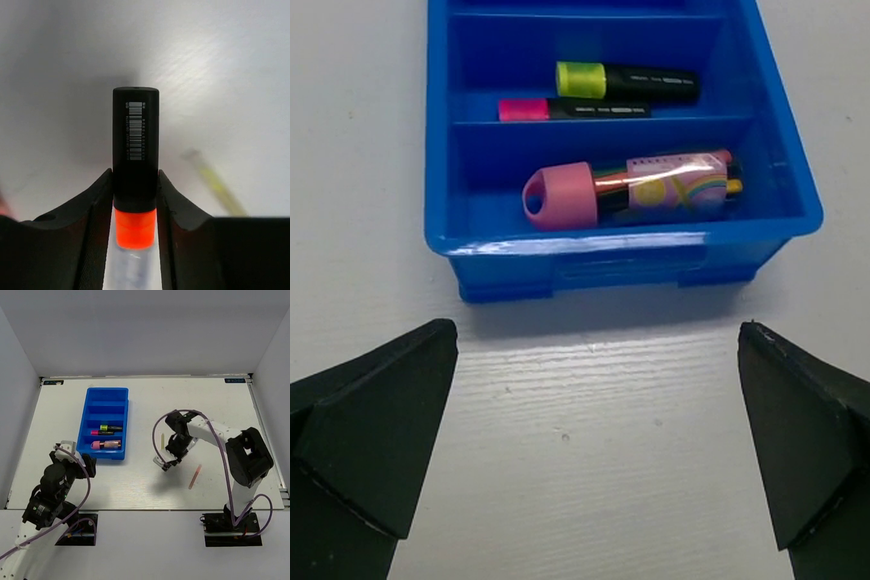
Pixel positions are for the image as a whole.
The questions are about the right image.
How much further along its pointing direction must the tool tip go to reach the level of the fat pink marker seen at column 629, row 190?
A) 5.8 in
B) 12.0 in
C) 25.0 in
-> A) 5.8 in
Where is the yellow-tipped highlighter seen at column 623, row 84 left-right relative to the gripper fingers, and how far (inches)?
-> Right: 0.4 in.
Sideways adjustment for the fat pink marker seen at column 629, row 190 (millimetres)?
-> Right: 14 mm.
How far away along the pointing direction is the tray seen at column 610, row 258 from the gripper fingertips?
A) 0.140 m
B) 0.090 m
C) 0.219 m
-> B) 0.090 m
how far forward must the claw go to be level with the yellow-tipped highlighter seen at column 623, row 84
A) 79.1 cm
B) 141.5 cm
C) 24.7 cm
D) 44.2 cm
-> C) 24.7 cm
